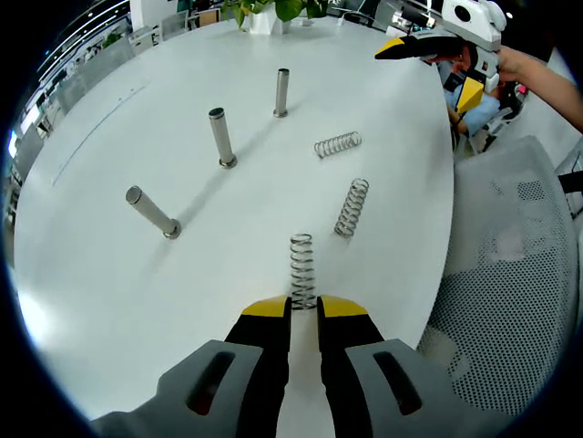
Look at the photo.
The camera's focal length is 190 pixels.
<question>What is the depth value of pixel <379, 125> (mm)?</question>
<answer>220 millimeters</answer>
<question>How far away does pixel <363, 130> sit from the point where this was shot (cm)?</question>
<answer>20.8 centimeters</answer>
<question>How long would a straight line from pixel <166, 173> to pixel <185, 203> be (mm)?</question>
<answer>45 millimeters</answer>
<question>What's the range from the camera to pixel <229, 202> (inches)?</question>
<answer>5.8 inches</answer>
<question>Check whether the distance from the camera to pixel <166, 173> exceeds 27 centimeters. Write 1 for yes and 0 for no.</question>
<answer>0</answer>
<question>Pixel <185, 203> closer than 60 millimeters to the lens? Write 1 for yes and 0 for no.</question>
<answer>0</answer>
